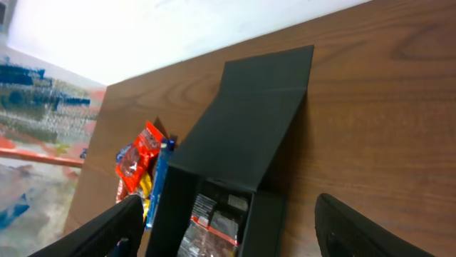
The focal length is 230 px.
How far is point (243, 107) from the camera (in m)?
0.412
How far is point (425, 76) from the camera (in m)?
0.262
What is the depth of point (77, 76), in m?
1.146
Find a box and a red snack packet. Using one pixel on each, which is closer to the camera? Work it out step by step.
Box: pixel (225, 153), depth: about 35.3 cm
Red snack packet: pixel (143, 150), depth: about 57.6 cm
Depths: 35.3 < 57.6
Closer to the camera: box
